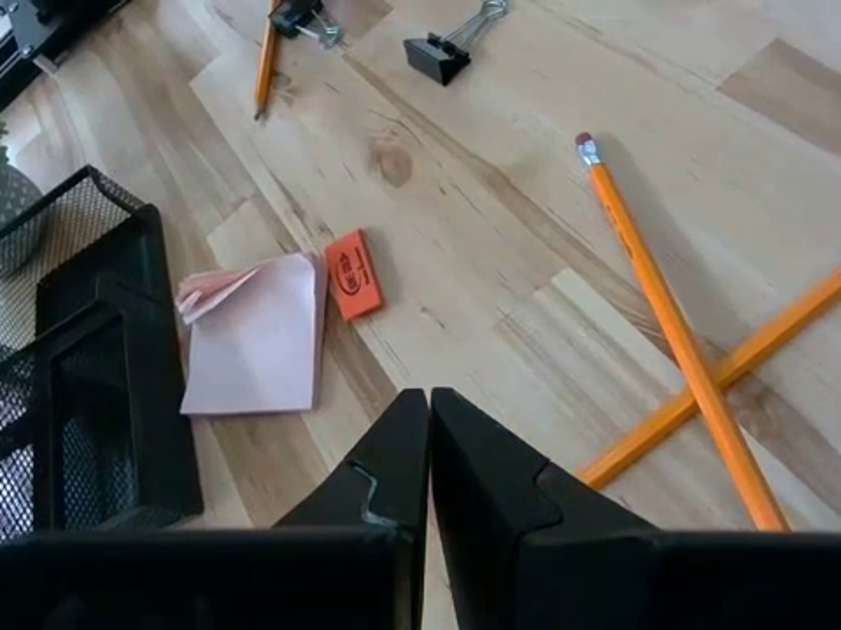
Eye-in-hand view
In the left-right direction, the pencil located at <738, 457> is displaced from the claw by ten centimetres to the right.
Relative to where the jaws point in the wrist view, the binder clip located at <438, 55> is eight centimetres up.
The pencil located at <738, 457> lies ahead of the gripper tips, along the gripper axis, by five centimetres.
